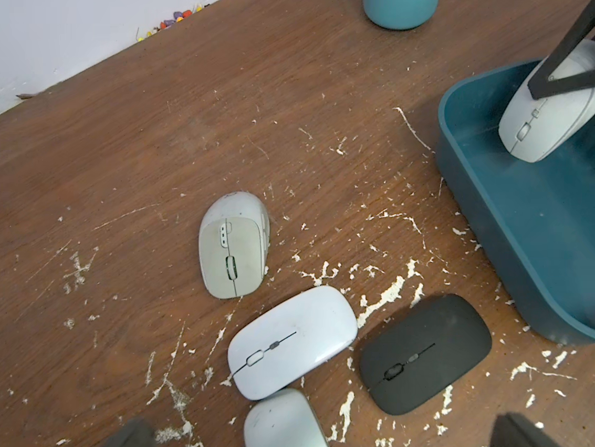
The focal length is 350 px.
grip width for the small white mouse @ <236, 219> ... 0.063 metres
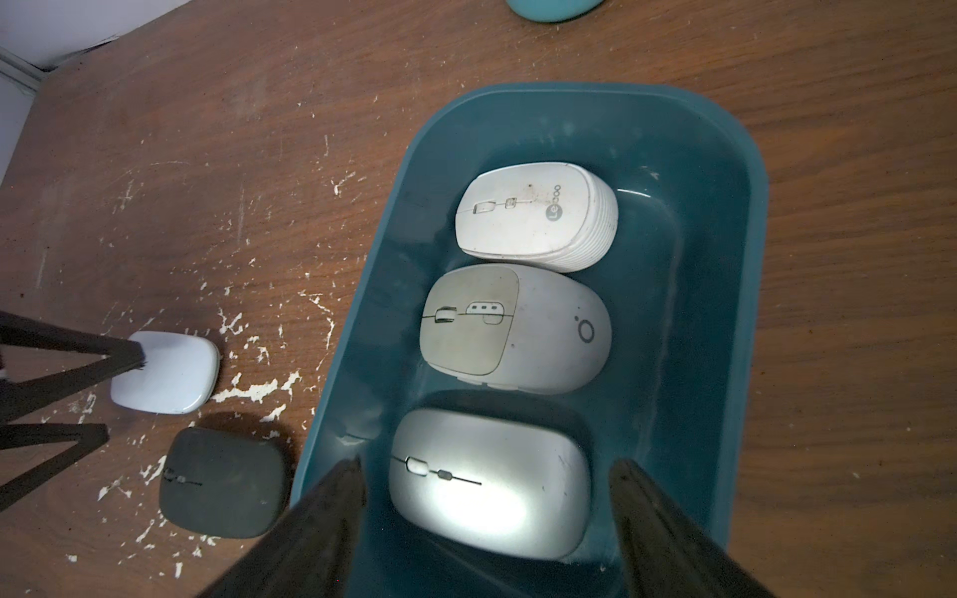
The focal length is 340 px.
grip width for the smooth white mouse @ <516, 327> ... 0.060 metres
